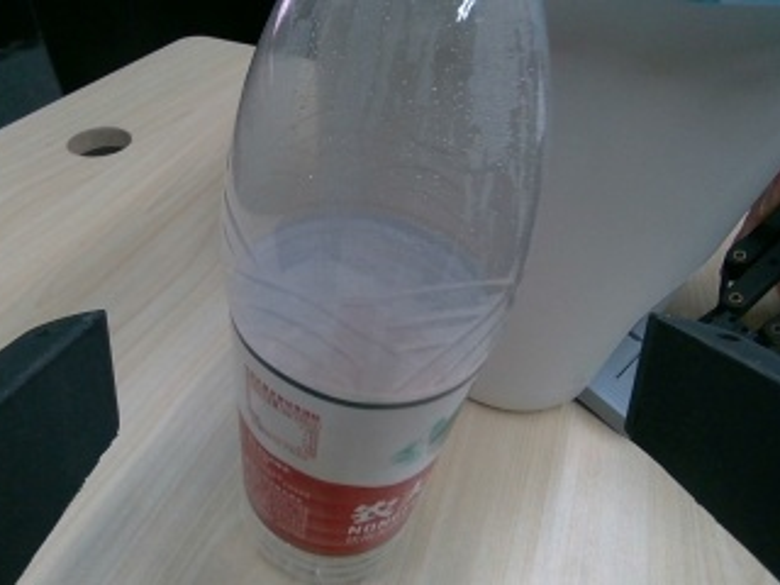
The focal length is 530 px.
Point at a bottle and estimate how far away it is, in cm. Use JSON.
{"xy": [386, 149], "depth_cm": 8.3}
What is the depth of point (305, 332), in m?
0.099
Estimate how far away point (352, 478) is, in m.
0.131
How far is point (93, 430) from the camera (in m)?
0.080
